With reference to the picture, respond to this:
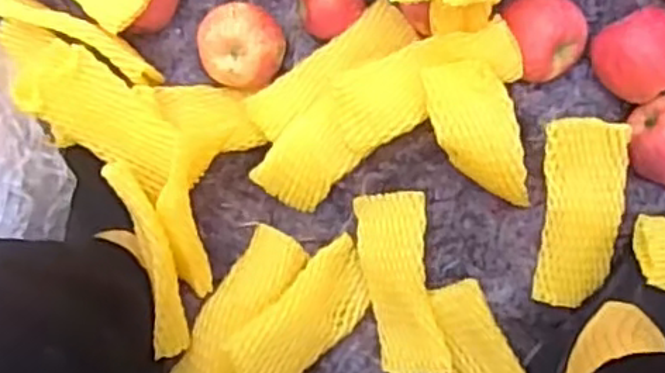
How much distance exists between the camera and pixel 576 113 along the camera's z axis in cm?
66.7

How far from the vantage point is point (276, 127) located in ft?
2.230

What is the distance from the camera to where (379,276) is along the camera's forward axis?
0.678 metres

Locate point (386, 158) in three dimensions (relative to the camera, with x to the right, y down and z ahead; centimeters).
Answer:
(4.5, -2.4, 67.9)

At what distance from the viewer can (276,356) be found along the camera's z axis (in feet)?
2.095

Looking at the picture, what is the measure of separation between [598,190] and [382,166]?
0.557 ft

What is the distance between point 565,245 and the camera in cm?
64.4

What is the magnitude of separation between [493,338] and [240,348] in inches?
7.74

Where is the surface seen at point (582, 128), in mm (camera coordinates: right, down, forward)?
(188, -44, 618)

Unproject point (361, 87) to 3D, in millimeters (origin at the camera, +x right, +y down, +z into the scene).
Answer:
(22, -75, 612)

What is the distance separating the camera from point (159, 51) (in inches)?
28.13

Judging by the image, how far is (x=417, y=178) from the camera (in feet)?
2.238

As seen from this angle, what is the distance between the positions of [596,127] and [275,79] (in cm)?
25.9

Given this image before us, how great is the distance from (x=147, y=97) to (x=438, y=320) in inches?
11.38

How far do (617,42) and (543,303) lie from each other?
212 millimetres

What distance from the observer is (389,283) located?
2.205 ft

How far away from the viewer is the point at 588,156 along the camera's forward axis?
0.624 metres

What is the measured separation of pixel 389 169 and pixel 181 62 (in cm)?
20.2
